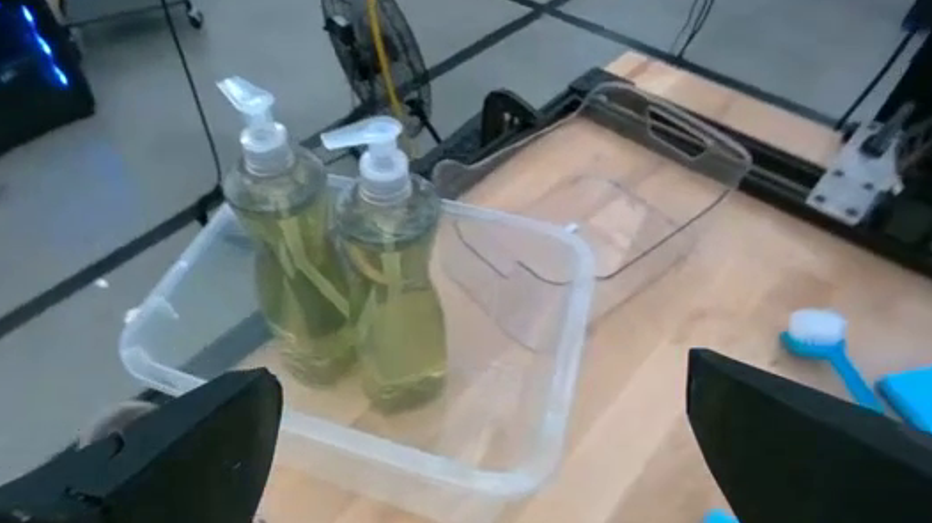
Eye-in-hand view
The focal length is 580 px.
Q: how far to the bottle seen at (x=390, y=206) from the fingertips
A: Looks like 212 mm.
